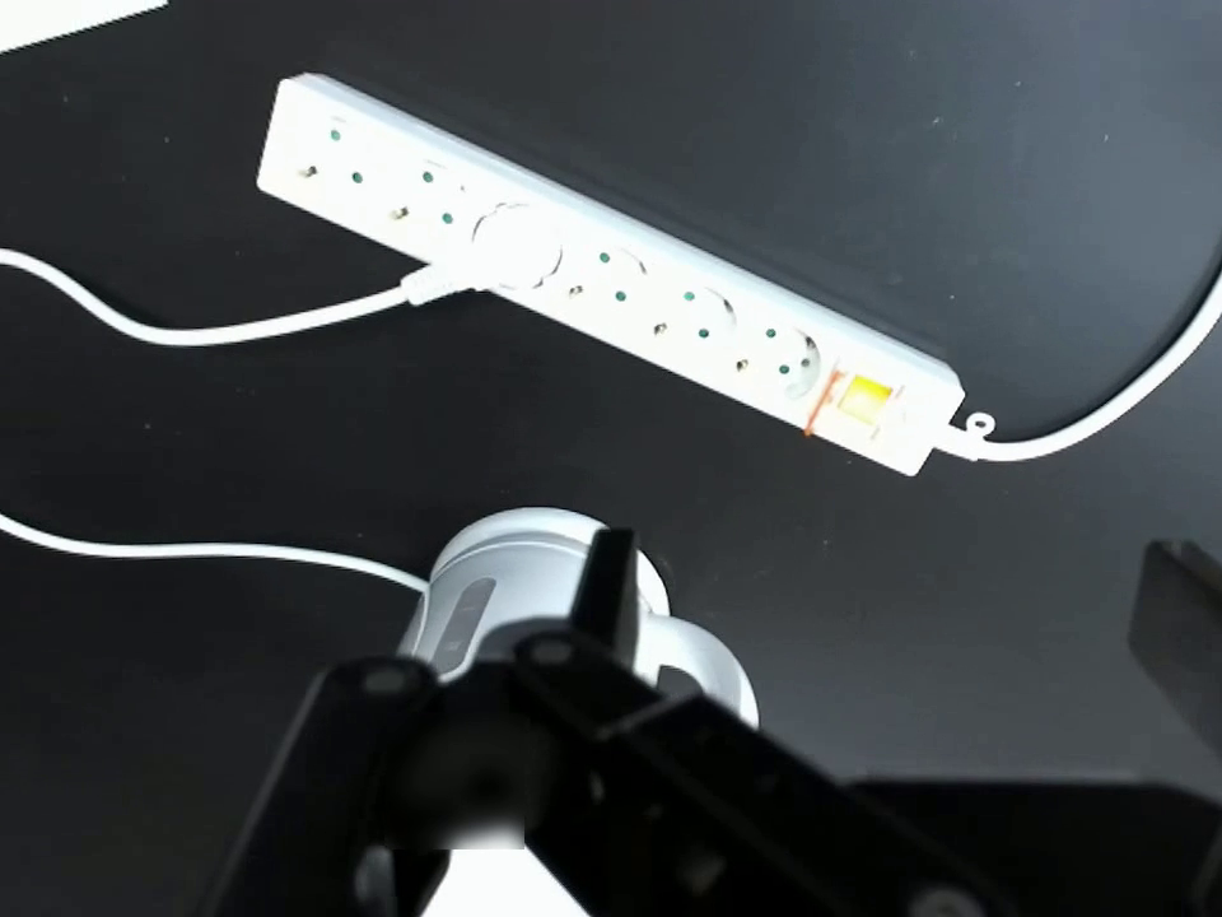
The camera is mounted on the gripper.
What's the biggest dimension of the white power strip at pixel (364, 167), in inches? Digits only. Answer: 13.0
